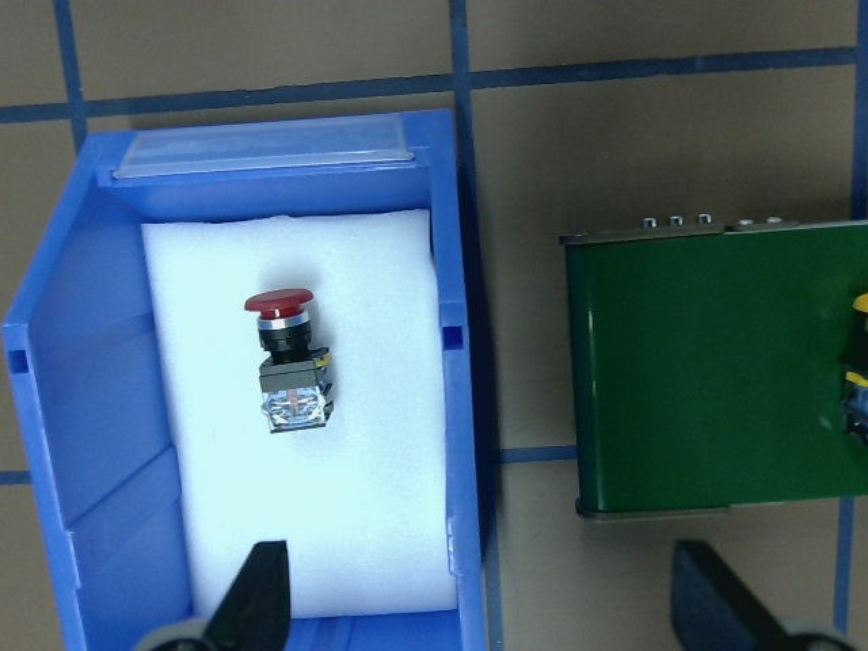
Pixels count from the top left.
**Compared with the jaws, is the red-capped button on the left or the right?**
left

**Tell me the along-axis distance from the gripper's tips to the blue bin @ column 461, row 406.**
11.0 centimeters

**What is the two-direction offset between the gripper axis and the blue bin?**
0.3 centimeters to the left; 1.2 centimeters up

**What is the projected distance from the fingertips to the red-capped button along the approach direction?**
19.4 centimeters

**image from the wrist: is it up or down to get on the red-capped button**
up

